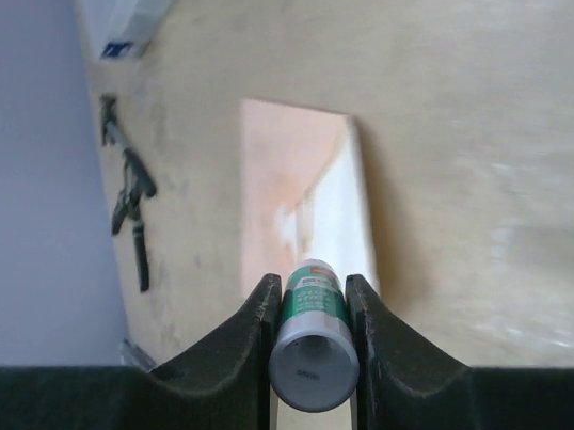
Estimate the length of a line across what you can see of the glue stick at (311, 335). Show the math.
Real size ≈ 1.8 cm
Edge pixels: (278, 328), (353, 345)
Apparent size = √((353 − 278)² + (345 − 328)²) = 77 px
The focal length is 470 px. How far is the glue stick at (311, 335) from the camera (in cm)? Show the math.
Distance from the camera = focal length × real size / apparent size = 470 × 1.8 / 77 = 11.0 cm
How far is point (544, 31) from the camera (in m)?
0.164
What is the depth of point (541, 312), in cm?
18.5
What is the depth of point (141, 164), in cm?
54.1
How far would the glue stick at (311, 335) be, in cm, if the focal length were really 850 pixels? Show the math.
Distance from the camera = focal length × real size / apparent size = 850 × 1.8 / 77 = 19.9 cm
